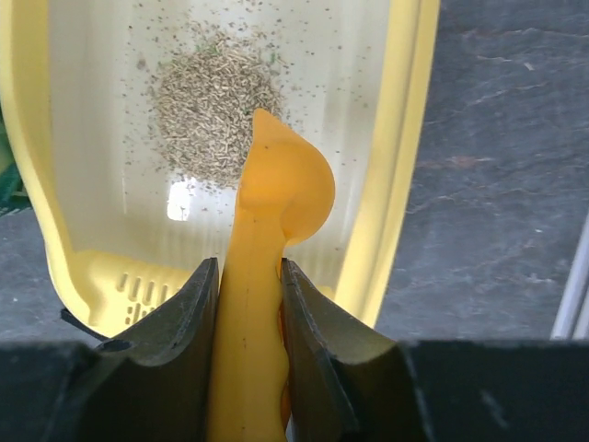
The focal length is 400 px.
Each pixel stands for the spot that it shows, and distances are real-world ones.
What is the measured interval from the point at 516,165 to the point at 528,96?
56 mm

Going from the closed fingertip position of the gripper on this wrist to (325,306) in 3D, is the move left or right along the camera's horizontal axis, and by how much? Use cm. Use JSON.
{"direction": "right", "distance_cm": 2.5}

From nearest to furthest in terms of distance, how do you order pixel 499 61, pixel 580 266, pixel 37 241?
pixel 499 61
pixel 580 266
pixel 37 241

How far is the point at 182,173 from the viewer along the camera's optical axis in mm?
375

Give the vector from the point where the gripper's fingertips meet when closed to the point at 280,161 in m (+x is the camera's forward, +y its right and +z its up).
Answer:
(0.038, 0.010, 0.046)

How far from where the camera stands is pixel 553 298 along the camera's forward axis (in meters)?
0.38

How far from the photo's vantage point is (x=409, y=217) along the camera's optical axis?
1.223ft

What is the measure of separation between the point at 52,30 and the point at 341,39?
227mm

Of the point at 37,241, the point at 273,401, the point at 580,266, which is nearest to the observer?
the point at 273,401

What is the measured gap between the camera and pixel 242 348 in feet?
0.36

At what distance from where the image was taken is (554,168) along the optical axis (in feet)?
1.16

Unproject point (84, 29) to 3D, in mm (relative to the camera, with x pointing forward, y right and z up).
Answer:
(315, -176, 161)

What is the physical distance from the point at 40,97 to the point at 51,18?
56 millimetres

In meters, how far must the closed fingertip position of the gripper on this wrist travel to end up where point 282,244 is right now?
0.02

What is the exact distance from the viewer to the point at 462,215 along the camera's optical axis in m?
0.37

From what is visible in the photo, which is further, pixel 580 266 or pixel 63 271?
pixel 580 266

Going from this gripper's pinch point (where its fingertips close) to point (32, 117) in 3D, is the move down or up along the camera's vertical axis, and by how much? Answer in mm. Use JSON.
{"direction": "up", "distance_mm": 90}

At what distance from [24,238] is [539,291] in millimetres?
524

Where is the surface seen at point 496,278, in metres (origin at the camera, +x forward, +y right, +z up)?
(0.379, 0.183, -0.052)

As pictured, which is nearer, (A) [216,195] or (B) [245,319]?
(B) [245,319]

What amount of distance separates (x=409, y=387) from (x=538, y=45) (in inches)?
15.04

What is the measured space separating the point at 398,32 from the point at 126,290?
0.883 feet

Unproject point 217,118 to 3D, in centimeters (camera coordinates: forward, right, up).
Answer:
(35.2, -7.0, 9.2)

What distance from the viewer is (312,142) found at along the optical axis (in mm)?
360

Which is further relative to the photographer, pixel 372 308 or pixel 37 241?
pixel 37 241

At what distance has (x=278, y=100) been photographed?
0.35m

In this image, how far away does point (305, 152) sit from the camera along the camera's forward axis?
196 mm
